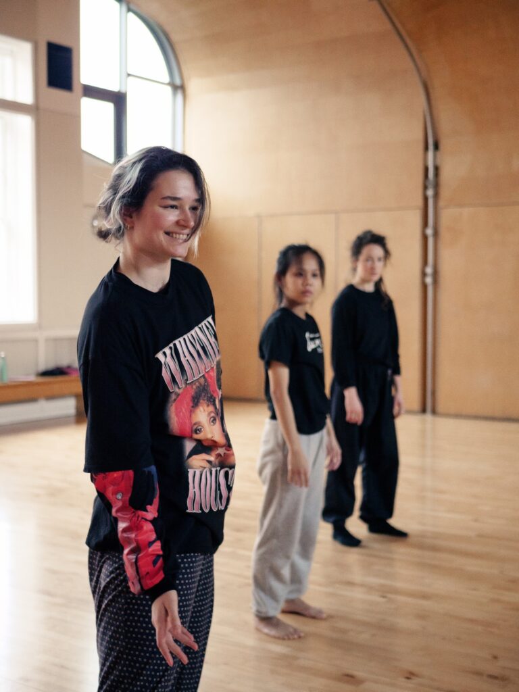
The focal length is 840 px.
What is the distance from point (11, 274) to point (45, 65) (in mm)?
2102

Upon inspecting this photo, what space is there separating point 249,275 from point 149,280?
8.29 m

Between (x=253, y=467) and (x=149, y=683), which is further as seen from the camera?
(x=253, y=467)

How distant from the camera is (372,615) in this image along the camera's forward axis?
10.3 feet

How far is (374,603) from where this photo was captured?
3.27 metres

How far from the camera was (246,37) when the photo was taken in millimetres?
9211

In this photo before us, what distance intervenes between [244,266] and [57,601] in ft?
22.3

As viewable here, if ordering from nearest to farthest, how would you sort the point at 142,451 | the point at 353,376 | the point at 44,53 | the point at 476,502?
1. the point at 142,451
2. the point at 353,376
3. the point at 476,502
4. the point at 44,53

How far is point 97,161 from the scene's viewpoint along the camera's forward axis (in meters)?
9.36

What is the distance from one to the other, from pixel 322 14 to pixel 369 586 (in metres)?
6.84

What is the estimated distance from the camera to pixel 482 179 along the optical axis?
8359mm

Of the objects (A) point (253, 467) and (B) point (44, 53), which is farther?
(B) point (44, 53)

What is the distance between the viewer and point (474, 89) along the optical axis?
27.2 ft

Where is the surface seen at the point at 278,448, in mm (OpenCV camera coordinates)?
(65, 360, 2943)

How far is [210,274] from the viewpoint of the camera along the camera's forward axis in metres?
10.0

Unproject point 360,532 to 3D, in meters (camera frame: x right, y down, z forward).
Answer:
(0.52, 0.95, 4.27)

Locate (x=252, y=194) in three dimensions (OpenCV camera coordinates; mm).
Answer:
(-82, -1753, 9711)

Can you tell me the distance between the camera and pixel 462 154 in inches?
332

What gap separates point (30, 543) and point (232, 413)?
492 centimetres

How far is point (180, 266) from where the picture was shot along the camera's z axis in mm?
1642

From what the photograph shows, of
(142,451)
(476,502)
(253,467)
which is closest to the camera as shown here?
(142,451)

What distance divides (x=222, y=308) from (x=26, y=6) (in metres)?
3.86

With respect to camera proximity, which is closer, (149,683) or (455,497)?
(149,683)
